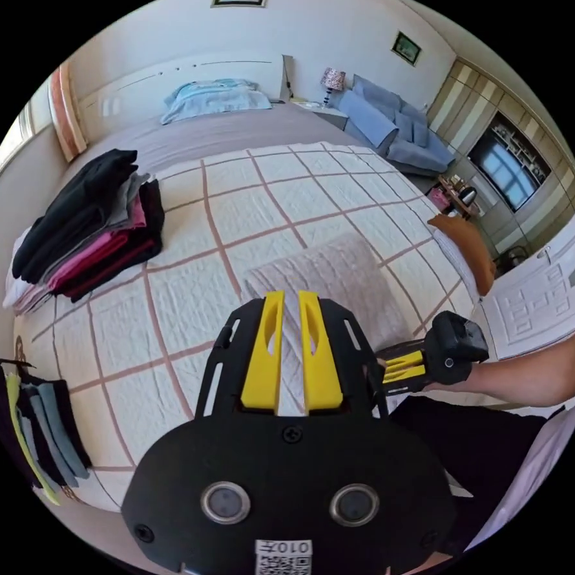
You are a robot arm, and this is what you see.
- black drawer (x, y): not found
